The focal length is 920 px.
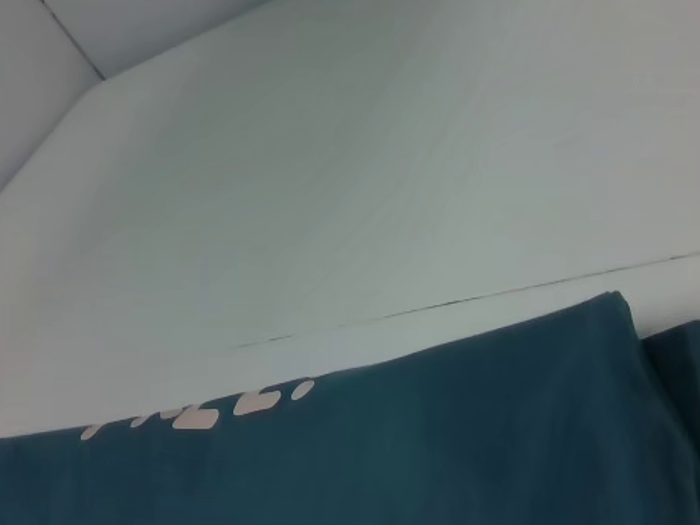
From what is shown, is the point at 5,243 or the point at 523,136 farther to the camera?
the point at 5,243

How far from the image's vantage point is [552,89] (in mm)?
580

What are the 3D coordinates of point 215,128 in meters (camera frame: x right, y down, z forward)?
(-0.126, -0.125, 0.860)

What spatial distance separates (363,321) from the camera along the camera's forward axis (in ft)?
1.660

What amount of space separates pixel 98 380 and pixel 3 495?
0.092m

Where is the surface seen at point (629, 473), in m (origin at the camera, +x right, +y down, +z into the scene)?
(0.099, 0.075, 0.339)

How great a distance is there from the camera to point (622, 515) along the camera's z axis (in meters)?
0.330

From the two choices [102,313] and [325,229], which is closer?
[325,229]

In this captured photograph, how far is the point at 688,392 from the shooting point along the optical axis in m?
0.356

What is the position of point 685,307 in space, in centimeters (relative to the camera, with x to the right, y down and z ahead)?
(14.0, 1.9, 39.7)

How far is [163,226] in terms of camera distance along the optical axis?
755 mm

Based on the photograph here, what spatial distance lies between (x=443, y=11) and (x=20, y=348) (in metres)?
0.441

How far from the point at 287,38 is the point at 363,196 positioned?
1.263 ft

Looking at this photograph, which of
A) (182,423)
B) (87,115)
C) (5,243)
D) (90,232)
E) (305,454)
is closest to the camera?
(305,454)

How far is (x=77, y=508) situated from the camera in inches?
20.31

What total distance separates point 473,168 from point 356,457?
0.694ft

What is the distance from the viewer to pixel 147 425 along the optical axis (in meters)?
0.542

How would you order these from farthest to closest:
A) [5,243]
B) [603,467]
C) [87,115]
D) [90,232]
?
[87,115] > [5,243] > [90,232] > [603,467]

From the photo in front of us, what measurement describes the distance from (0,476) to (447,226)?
12.79 inches

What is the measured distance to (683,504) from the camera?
32.1 cm

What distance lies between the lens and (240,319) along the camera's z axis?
57.8 centimetres

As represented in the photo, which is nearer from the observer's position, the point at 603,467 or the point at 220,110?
the point at 603,467

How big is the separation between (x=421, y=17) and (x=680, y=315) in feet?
1.506
